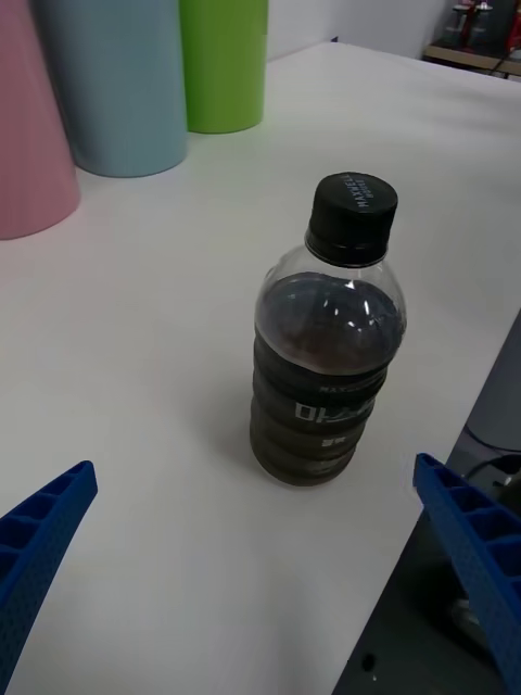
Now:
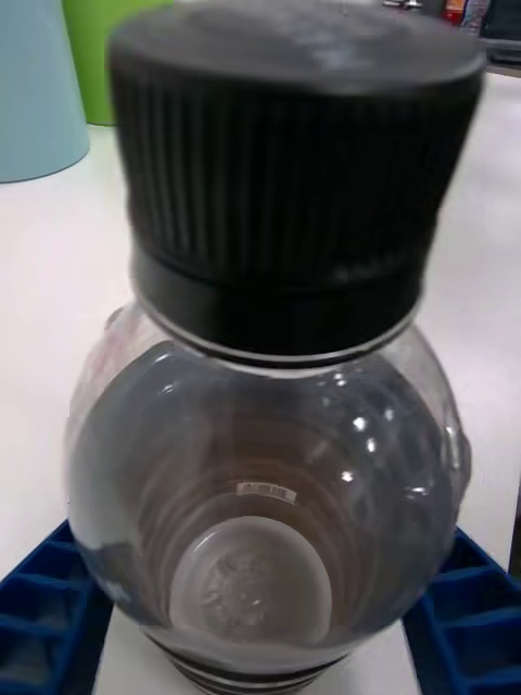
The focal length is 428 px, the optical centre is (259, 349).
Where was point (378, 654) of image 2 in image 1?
[365, 473]
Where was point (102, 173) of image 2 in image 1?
[199, 172]
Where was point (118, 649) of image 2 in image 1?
[220, 452]
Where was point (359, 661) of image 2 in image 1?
[354, 475]
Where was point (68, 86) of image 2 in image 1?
[180, 106]
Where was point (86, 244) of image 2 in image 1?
[190, 226]
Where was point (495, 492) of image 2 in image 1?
[457, 404]
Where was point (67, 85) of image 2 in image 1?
[180, 105]
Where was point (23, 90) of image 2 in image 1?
[151, 112]
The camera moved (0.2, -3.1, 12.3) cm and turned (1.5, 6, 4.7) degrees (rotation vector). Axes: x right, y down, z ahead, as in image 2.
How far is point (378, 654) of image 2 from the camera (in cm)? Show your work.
In image 1: (365, 473)
Lens distortion: small
Corrected for the turn = (365, 473) rotated by (-1.5, -6, -4.7) degrees = (329, 475)
Parallax in y = 475 - 654 = -179 px
Pixels from centre = 475 - 349 = 126 px
Depth = (focal length * move down - pixels from centre * move ahead) / parallax = (428 * (-3.1) - 126 * 12.3) / (-179) = (-1326.8 - 1549.8) / (-179) = -2876.6 / (-179) = 16.1 cm
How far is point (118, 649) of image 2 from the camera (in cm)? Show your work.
In image 1: (220, 452)
Lens distortion: small
Corrected for the turn = (220, 452) rotated by (-1.5, -6, -4.7) degrees = (183, 470)
Parallax in y = 470 - 649 = -179 px
Pixels from centre = 470 - 349 = 121 px
Depth = (focal length * move down - pixels from centre * move ahead) / parallax = (428 * (-3.1) - 121 * 12.3) / (-179) = (-1326.8 - 1488.3) / (-179) = -2815.1 / (-179) = 15.7 cm
